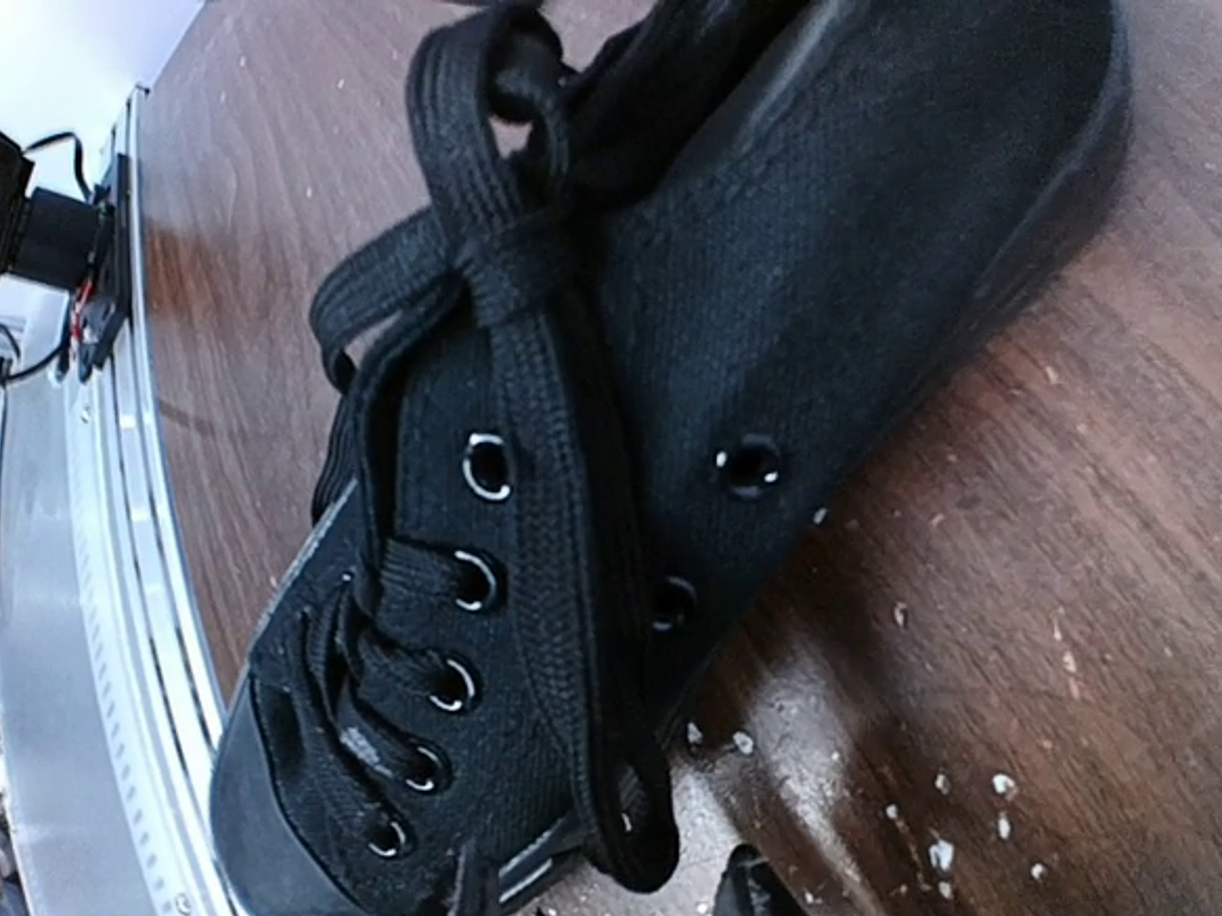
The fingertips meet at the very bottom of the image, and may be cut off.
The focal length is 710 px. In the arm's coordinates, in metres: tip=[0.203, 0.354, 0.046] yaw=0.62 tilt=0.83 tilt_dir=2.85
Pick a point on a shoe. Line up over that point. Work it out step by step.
Shoe: pixel (655, 319)
Going straight down, the gripper lands at: (709, 826)
Gap right in the image ≈ 0.023 m (measured in the arm's xy plane; from this camera angle, the point appears left of the landing spot)
Gap up in the image ≈ 0.068 m
Image right, in the arm's axes = (cos(yaw), sin(yaw)) = (cos(0.62), sin(0.62)) = (0.814, 0.581)
Image up, in the arm's axes = (-sin(yaw), cos(yaw)) = (-0.581, 0.814)
Move = gap right × image right + gap up × image up = 0.023 × (0.814, 0.581) + 0.068 × (-0.581, 0.814) = (-0.021, 0.069) m
Target = tip + move = (0.203, 0.354) + (-0.021, 0.069) = (0.182, 0.423) m
Length of the move = √((-0.021)² + 0.069²) = 0.072 m
Already lined up (within 0.02 m)? 0.072 ≥ 0.02, so no
